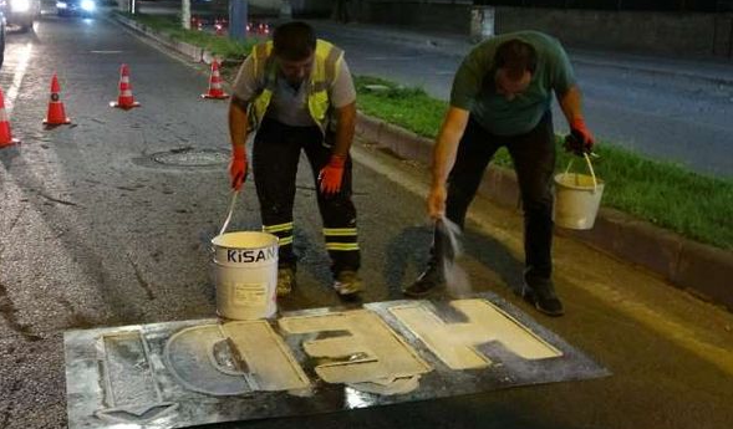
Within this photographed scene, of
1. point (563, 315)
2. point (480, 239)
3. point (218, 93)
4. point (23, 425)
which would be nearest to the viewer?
point (23, 425)

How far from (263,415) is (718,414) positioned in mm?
1892

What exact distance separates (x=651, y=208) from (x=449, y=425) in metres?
3.03

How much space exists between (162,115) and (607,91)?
7629mm

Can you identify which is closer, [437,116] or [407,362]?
[407,362]

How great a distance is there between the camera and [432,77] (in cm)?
1713

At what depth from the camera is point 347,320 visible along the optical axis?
4.63 m

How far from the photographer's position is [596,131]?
10.7m

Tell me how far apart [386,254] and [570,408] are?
2281mm

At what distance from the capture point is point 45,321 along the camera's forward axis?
179 inches

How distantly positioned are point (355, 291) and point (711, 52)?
1922cm

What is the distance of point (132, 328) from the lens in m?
4.43

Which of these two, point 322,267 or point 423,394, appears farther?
point 322,267

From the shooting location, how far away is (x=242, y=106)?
4.63 meters

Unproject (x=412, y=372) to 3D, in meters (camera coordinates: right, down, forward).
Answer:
(0.21, 0.71, 4.02)

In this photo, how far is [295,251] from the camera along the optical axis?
5822mm

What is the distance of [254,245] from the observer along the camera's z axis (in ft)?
14.8

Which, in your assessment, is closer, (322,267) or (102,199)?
(322,267)

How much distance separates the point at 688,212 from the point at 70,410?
4.12 metres

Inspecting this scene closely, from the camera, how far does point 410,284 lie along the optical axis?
527 centimetres

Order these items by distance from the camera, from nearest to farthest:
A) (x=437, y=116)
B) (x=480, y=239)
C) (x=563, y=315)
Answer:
(x=563, y=315) → (x=480, y=239) → (x=437, y=116)

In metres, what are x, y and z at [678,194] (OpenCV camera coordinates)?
(2.27, -0.14, 6.52)

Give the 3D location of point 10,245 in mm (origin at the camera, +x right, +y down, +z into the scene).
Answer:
(-2305, 202, 5758)
